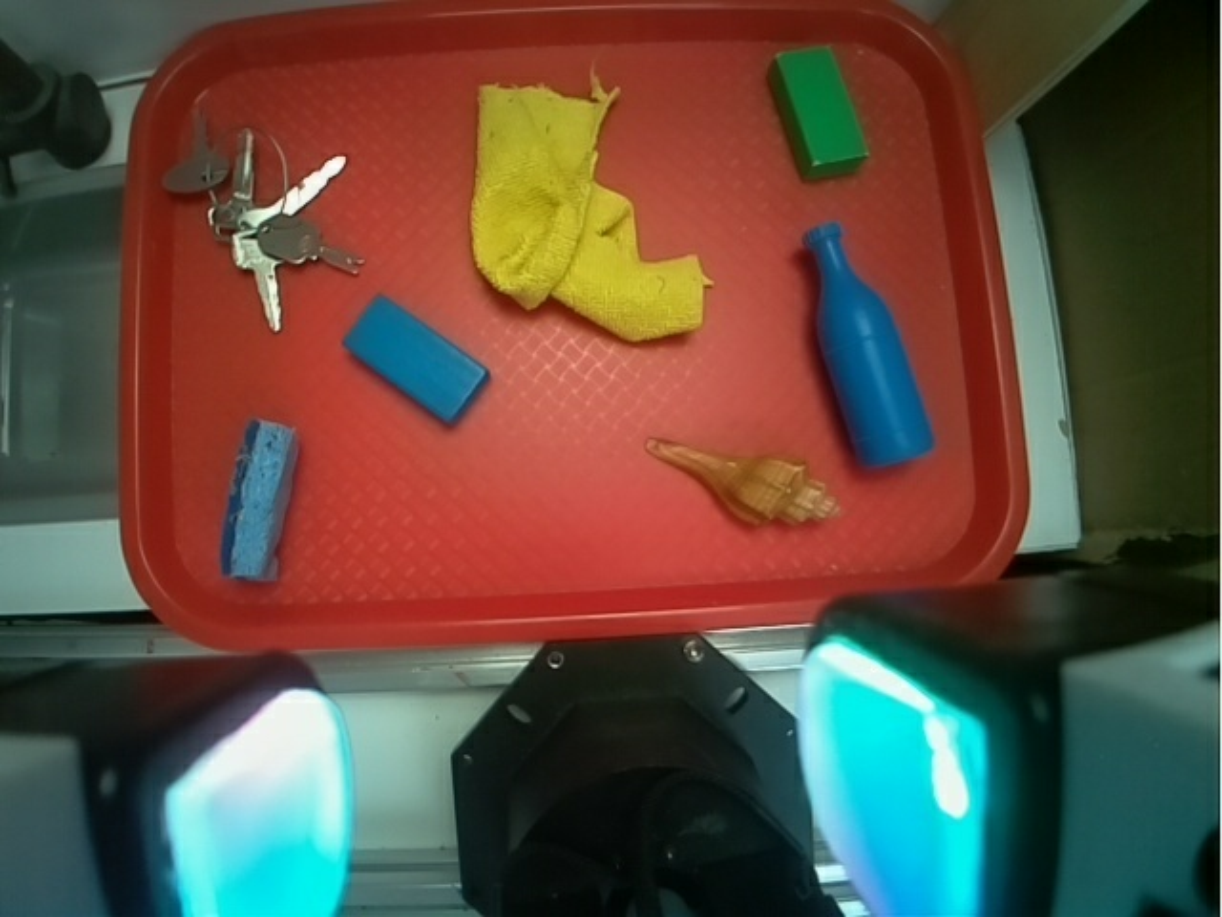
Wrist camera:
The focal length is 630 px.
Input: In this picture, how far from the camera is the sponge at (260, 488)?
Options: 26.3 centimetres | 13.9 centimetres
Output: 26.3 centimetres
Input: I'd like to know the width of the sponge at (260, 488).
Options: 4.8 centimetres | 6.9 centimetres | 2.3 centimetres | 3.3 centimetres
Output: 2.3 centimetres
